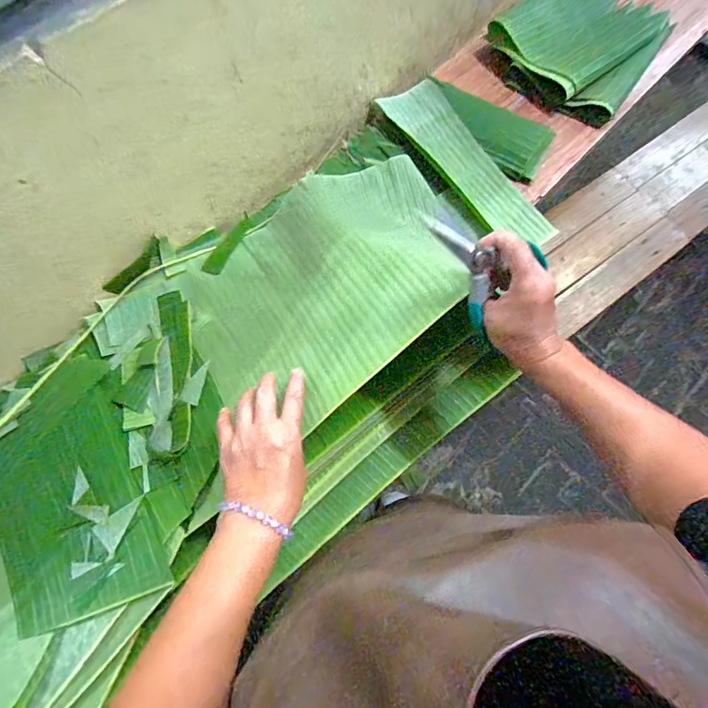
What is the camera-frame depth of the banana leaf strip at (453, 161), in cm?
70.8
